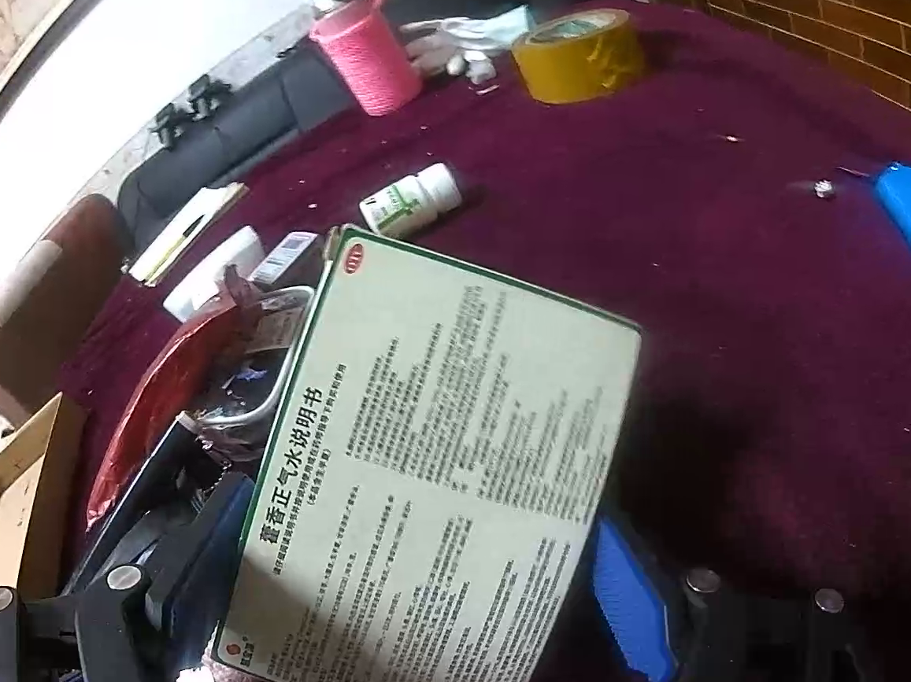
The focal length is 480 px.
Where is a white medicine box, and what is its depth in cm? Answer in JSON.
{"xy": [442, 477], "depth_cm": 9.8}
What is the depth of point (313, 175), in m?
0.516
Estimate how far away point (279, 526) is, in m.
0.095
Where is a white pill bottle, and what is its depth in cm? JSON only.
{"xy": [411, 197], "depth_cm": 29.2}
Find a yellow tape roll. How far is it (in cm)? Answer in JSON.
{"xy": [576, 56], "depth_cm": 30.7}
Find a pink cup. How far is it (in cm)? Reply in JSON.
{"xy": [368, 60], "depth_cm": 49.4}
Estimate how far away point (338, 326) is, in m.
0.103
